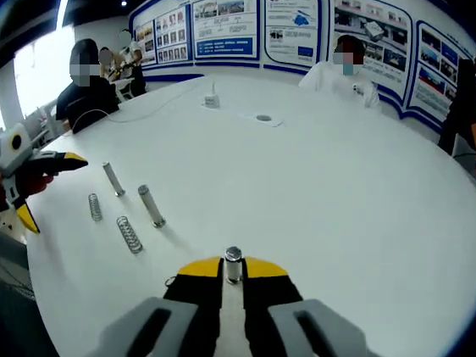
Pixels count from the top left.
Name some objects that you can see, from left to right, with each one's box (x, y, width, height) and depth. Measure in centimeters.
1. metal spring: [88, 193, 14, 28]; 20.0 cm
2. metal spring: [116, 216, 27, 38]; 18.2 cm

